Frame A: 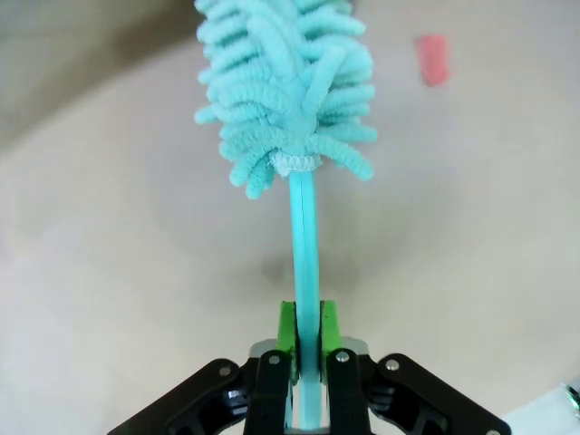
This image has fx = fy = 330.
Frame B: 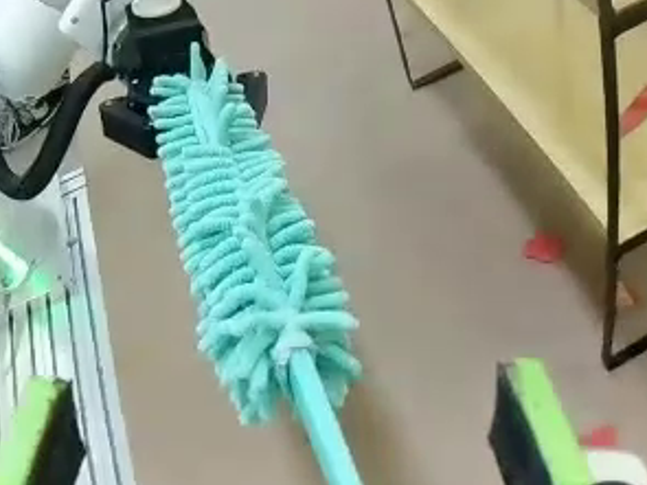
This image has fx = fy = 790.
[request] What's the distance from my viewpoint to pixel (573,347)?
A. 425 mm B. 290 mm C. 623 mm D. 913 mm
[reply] C. 623 mm
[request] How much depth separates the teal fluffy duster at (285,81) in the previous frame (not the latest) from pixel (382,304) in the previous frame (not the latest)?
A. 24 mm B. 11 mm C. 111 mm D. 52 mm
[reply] C. 111 mm
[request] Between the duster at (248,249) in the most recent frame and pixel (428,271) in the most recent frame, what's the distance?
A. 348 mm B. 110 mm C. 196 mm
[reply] A. 348 mm
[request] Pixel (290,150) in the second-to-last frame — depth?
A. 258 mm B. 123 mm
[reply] B. 123 mm
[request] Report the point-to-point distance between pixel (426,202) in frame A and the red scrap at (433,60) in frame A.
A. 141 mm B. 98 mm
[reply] B. 98 mm
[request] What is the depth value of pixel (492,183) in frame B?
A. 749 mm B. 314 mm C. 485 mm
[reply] A. 749 mm
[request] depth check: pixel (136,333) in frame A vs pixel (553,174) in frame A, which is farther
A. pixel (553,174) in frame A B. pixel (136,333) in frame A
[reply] B. pixel (136,333) in frame A
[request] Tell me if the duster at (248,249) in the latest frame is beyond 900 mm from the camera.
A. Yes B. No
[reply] B. No
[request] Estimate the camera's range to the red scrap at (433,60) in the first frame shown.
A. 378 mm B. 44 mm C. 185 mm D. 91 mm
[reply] C. 185 mm
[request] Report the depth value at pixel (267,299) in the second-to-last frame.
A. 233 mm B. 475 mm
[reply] A. 233 mm
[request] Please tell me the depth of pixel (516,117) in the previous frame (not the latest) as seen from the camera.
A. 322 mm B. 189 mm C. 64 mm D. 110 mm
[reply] B. 189 mm
